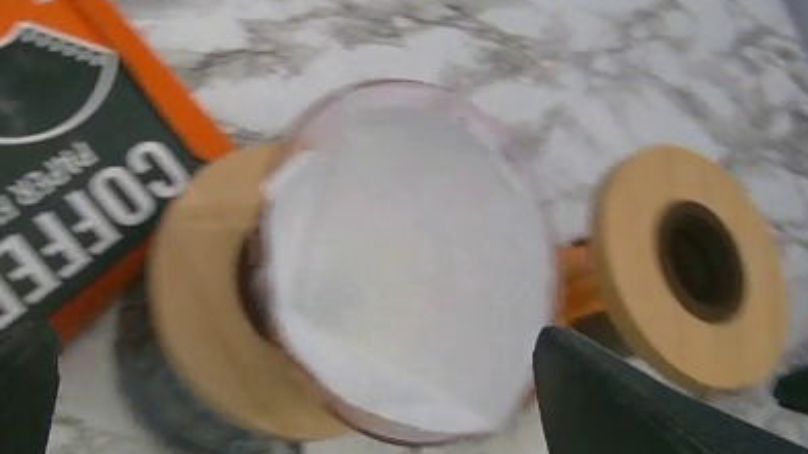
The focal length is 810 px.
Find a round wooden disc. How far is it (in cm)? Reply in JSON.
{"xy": [687, 263], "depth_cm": 38.8}
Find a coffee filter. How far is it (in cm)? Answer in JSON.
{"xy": [410, 253], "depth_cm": 24.6}
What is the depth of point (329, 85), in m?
0.49
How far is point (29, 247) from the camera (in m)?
0.33
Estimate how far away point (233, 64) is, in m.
0.47
